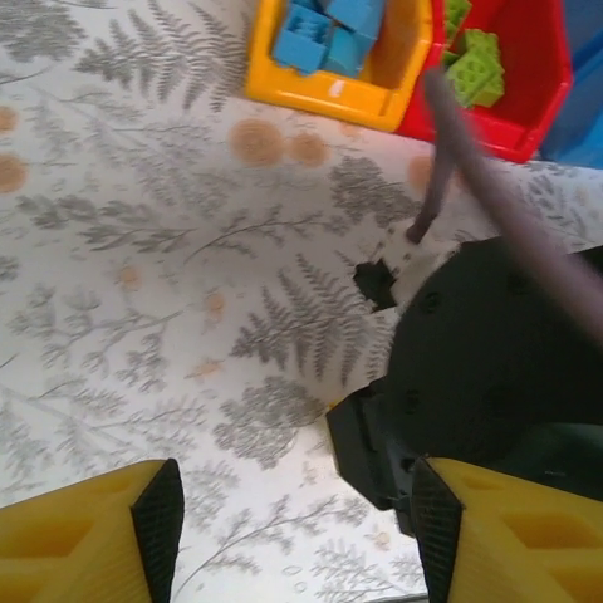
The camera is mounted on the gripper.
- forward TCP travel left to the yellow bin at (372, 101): 320 millimeters
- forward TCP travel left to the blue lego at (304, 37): 313 millimeters
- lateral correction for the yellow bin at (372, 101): right
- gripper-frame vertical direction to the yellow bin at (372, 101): up
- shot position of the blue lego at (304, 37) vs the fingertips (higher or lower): higher
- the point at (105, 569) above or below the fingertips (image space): below
